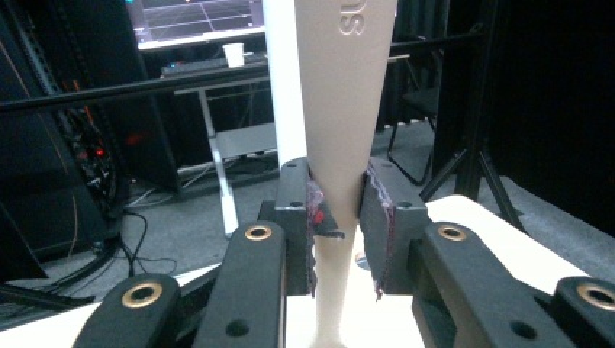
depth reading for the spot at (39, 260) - 4 ft
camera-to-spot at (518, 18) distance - 4 ft
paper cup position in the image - (234, 55)
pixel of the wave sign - Not in view
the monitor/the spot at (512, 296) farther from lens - The monitor
